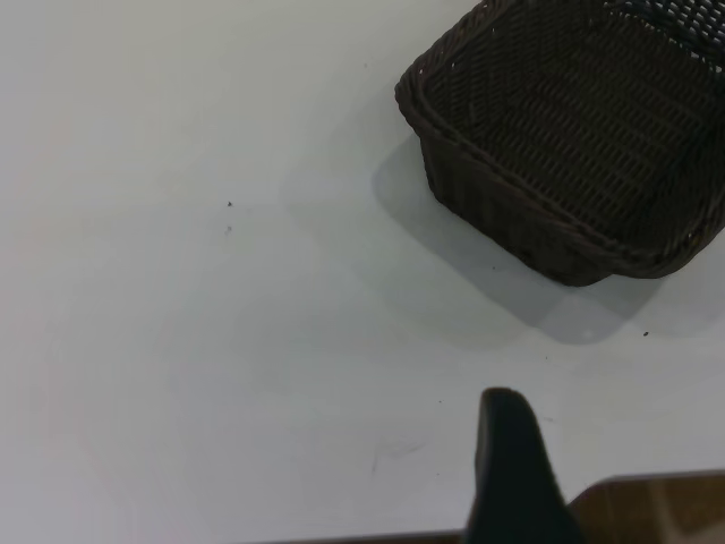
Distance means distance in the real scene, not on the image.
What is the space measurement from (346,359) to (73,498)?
0.581 feet

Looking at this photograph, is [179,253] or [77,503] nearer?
[77,503]

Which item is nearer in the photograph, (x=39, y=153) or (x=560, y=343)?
(x=560, y=343)

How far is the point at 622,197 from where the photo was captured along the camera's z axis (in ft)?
1.586

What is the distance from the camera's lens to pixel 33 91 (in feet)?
1.767

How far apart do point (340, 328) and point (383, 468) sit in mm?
94

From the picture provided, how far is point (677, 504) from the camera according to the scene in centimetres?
40.5

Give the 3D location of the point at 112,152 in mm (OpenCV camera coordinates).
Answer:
(-189, -94, 514)

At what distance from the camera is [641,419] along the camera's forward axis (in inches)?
16.84

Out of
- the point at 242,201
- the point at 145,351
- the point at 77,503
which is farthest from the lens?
the point at 242,201

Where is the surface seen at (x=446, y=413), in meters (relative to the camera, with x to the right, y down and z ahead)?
(0.047, 0.082, 0.428)

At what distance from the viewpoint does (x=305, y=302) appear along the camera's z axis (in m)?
0.462

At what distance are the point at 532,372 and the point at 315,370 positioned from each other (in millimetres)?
138

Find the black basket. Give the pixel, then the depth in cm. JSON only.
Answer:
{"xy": [572, 136], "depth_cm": 50.7}

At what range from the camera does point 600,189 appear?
48.6 centimetres

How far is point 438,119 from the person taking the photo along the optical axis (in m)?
0.400

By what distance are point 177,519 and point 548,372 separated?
9.45 inches

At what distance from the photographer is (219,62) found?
555 mm
